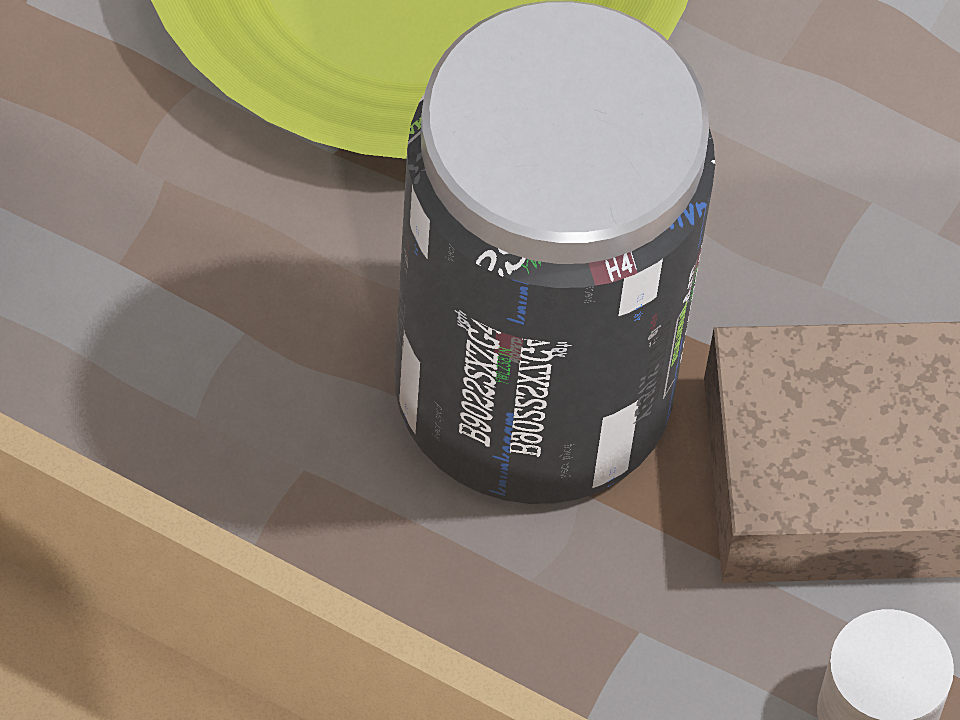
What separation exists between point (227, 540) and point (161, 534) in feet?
0.060

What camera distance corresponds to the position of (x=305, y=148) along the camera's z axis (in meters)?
1.277

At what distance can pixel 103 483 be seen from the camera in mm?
1132

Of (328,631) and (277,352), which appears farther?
(277,352)

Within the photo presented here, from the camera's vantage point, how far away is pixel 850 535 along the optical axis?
118.5cm

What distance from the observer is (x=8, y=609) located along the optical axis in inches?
46.90

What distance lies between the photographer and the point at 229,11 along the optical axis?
128.8 centimetres

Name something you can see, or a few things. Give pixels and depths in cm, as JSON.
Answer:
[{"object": "jar", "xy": [550, 249], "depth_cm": 109.1}]

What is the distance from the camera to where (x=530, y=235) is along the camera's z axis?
3.568 feet

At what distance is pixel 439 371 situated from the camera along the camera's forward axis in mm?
1170

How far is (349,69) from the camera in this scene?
128.7cm

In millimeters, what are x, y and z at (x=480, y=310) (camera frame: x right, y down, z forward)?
(0, -14, 1124)

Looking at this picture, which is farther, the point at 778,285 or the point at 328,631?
the point at 778,285

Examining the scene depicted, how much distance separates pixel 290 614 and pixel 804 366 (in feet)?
0.605

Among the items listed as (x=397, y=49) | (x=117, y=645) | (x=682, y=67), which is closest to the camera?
(x=682, y=67)

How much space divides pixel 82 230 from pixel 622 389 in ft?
0.641

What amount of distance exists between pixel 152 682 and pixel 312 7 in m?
0.240

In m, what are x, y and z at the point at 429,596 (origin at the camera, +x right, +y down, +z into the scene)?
(-0.015, 0.070, 1.203)
